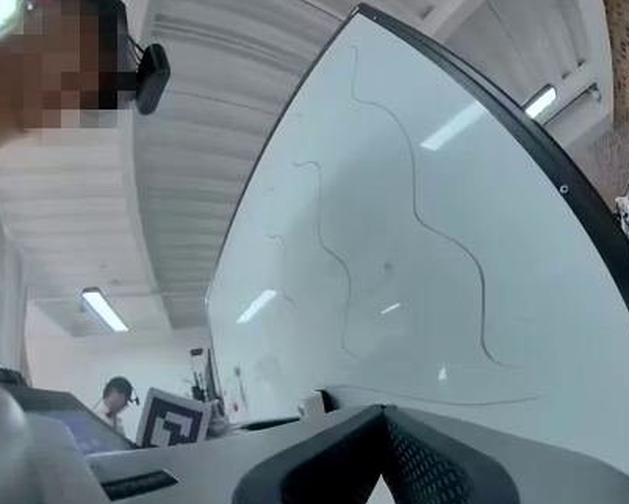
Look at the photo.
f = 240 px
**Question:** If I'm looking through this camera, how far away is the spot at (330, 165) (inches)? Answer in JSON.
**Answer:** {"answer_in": 12.9}

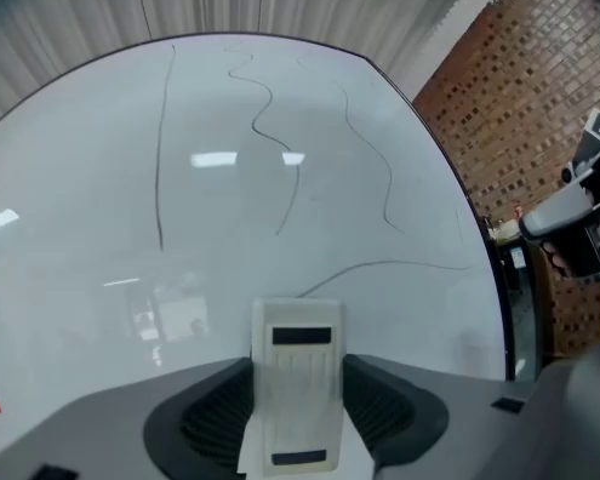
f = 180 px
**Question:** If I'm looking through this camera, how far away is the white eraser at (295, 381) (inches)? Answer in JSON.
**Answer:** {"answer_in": 3.1}

